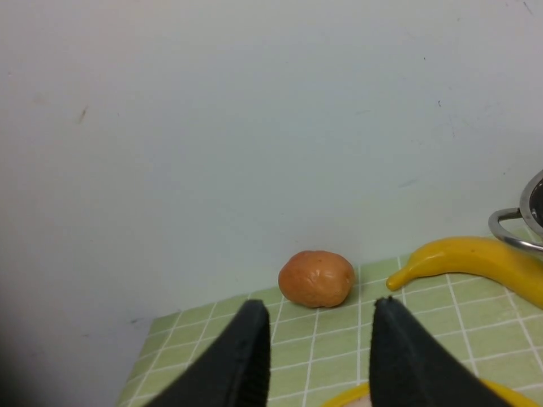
How far does point [511, 243] lie from the point of view of this shot?

33.8 cm

Is point [416, 38] nearer the camera than point [275, 210] is? (yes/no)

Yes

What depth does the camera see point [119, 250] at?

54.8 cm

i need the depth for point [216, 183]

50.2 cm

What's the z-distance of point [32, 162] from the camera?

51.5 cm

